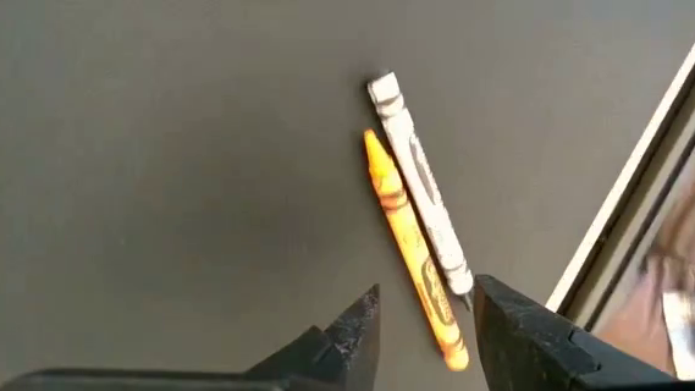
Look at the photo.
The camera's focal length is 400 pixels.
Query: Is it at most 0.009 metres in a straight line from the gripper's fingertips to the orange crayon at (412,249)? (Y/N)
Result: N
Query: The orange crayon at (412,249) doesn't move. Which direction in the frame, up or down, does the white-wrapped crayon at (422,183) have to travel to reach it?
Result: down
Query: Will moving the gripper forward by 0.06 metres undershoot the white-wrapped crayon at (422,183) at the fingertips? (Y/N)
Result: N
